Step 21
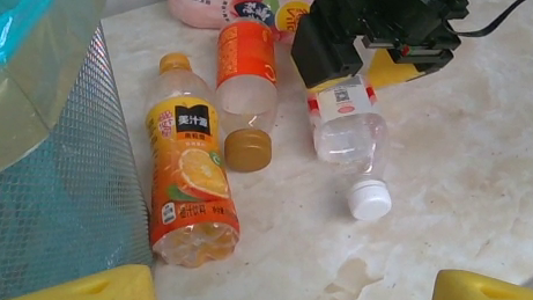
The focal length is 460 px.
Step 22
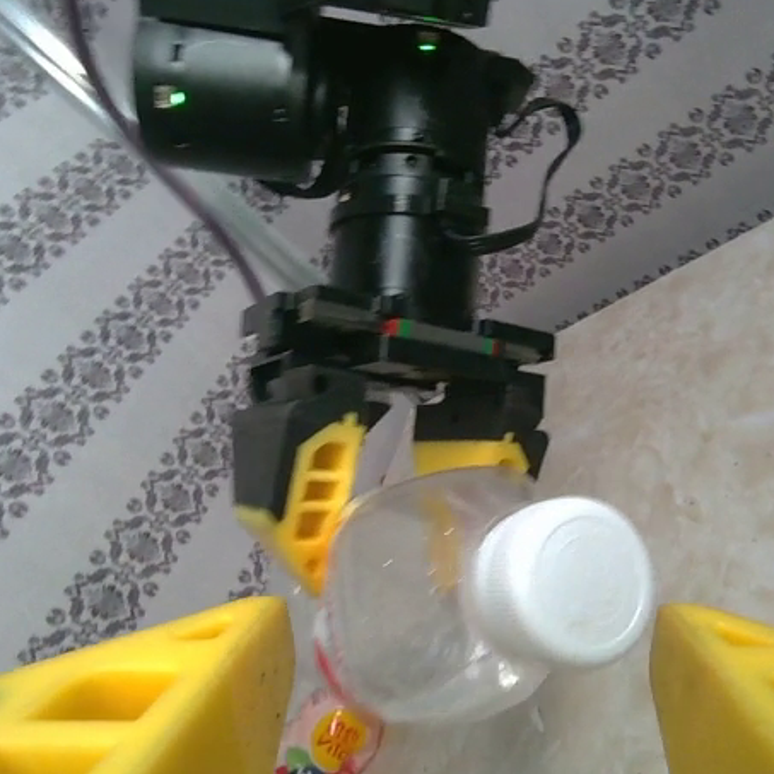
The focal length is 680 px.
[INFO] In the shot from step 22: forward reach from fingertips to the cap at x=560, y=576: 3 centimeters
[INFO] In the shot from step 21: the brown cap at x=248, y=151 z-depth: 38 centimeters
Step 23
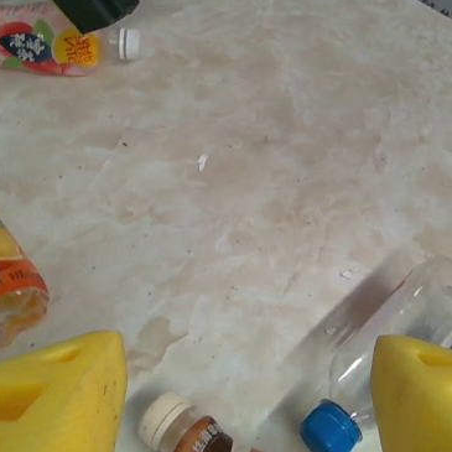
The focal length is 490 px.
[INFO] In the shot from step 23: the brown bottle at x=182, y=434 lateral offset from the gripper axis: Left by 4 centimeters
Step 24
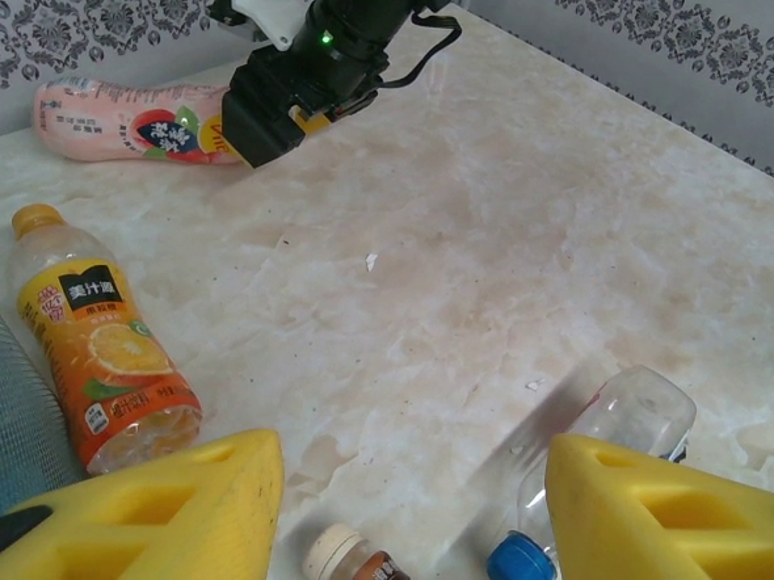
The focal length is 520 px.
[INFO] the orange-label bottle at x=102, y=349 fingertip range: 26 centimeters
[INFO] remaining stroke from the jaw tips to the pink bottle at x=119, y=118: 37 centimeters
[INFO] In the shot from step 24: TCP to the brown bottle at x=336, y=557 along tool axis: 10 centimeters
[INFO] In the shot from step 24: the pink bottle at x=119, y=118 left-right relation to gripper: Left
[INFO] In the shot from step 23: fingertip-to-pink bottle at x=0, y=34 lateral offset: Left by 23 centimeters
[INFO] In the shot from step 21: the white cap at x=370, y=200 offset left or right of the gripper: Right by 6 centimeters
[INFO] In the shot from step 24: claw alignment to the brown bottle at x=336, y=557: Left by 4 centimeters and down by 17 centimeters
